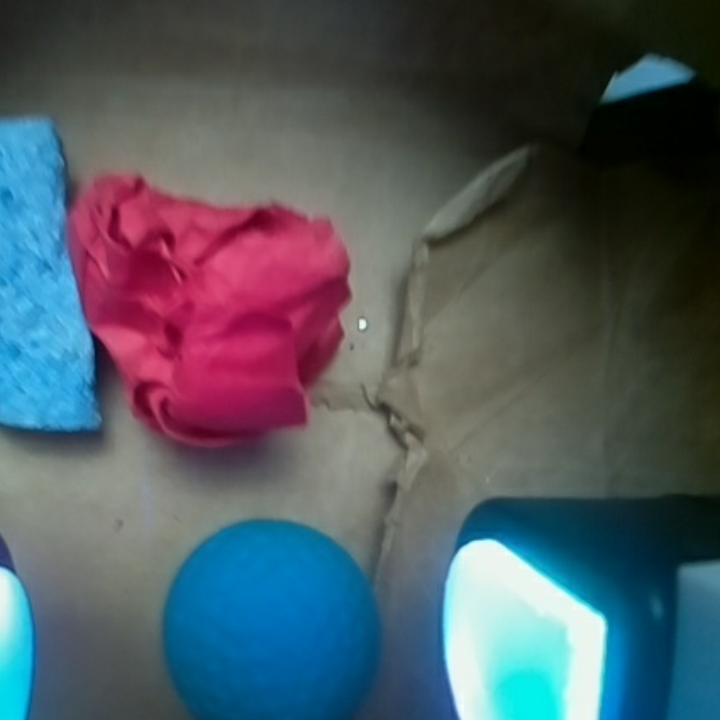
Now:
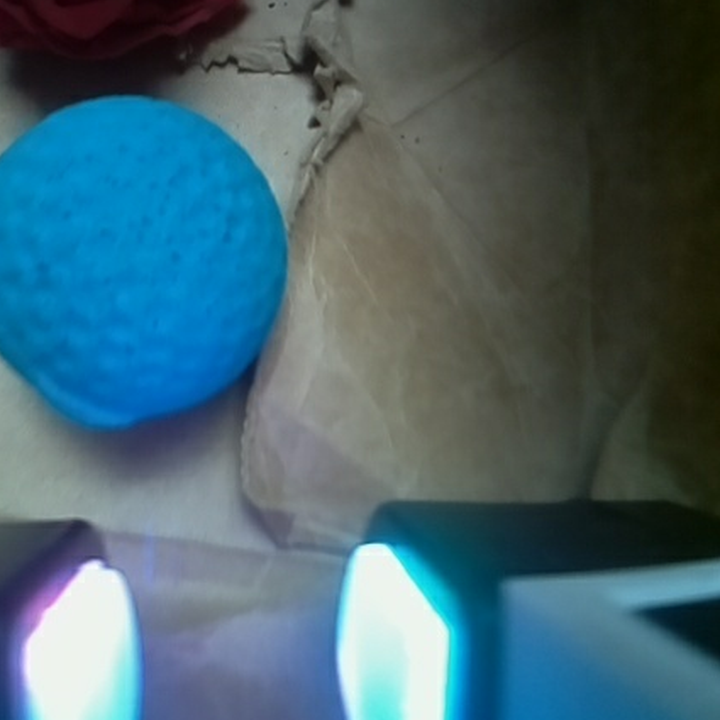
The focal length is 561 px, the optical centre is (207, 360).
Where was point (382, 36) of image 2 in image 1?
[441, 381]
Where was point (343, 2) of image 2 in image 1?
[411, 366]
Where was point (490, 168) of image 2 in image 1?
[526, 477]
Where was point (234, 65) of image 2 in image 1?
[326, 405]
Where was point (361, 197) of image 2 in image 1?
[428, 523]
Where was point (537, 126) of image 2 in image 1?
[565, 438]
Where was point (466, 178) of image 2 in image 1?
[507, 488]
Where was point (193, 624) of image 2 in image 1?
out of view
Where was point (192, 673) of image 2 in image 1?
out of view
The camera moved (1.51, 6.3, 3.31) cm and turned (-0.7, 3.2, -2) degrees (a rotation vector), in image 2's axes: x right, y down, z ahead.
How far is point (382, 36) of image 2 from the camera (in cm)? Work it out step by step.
Same point in image 1: (441, 381)
Lens distortion: too large to triangulate
Estimated depth ≈ 9.7 cm
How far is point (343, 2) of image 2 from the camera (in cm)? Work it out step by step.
Same point in image 1: (411, 366)
Lens distortion: too large to triangulate
Estimated depth ≈ 9.5 cm
